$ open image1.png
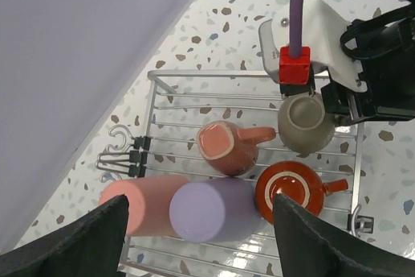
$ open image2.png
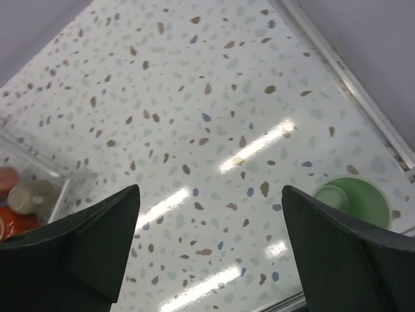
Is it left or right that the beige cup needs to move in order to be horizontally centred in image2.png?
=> Right
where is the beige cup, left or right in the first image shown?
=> Right
